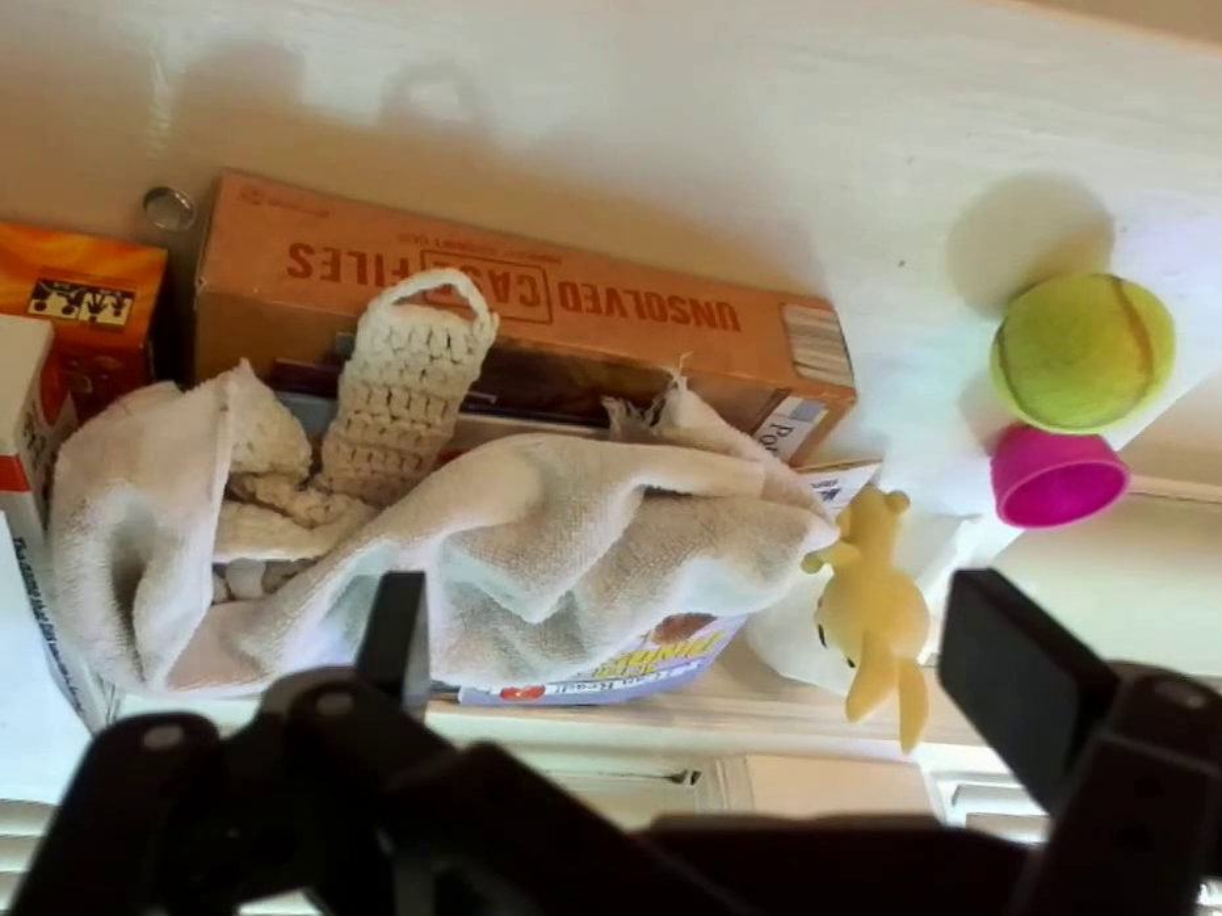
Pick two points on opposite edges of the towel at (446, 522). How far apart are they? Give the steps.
Real span ≈ 26.9 cm
Edges: (50, 535), (824, 511)
Span in the image = √((824 − 50)² + (535 − 511)²) = 774 px
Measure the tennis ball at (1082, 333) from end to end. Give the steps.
Real span ≈ 6.1 cm
Edges: (1082, 274), (1082, 433)
Span in the image = 433 − 274 = 159 px
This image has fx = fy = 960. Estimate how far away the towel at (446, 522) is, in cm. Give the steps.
Distance from the camera = focal length × real span ÷ span in the image = 960 × 26.9 ÷ 774 = 33.4 cm
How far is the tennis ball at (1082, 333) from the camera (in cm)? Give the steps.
Distance from the camera = focal length × real span ÷ span in the image = 960 × 6.1 ÷ 159 = 36.8 cm
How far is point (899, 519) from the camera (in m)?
0.482
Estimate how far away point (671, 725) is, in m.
0.591
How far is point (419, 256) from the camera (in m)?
0.337
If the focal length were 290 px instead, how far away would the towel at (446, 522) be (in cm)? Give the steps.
Distance from the camera = focal length × real span ÷ span in the image = 290 × 26.9 ÷ 774 = 10.1 cm
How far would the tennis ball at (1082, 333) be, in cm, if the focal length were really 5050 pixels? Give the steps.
Distance from the camera = focal length × real span ÷ span in the image = 5050 × 6.1 ÷ 159 = 193.7 cm
